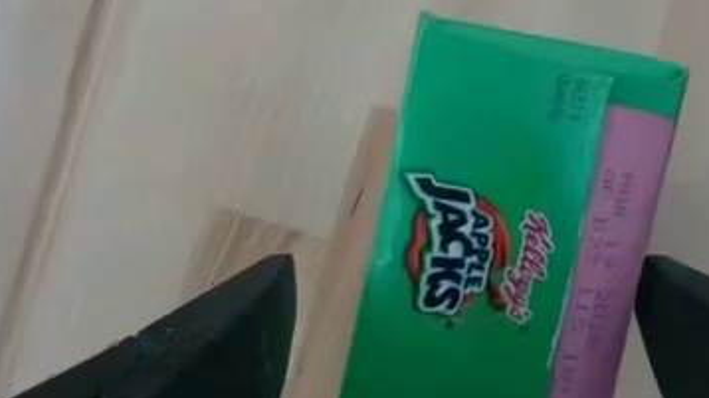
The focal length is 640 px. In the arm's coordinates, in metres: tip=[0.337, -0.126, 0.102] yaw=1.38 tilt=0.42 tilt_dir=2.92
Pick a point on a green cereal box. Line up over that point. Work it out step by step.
Green cereal box: at (537, 115)
Going straight down, the gripper lands at: (468, 282)
Gap right in the picture ≈ 0.009 m
Gap up in the picture ≈ 0.026 m
Picture right, in the arm's axes = (cos(yaw), sin(yaw)) = (cos(1.38), sin(1.38)) = (0.190, 0.982)
Picture up, in the arm's axes = (-sin(yaw), cos(yaw)) = (-0.982, 0.190)
Move = gap right × picture right + gap up × picture up = 0.009 × (0.190, 0.982) + 0.026 × (-0.982, 0.190) = (-0.024, 0.014) m
Goal = tip + move = (0.337, -0.126) + (-0.024, 0.014) = (0.313, -0.112) m
Distance to move = √((-0.024)² + 0.014²) = 0.028 m
Lined up before the move (within 0.02 m)? 0.028 ≥ 0.02, so no
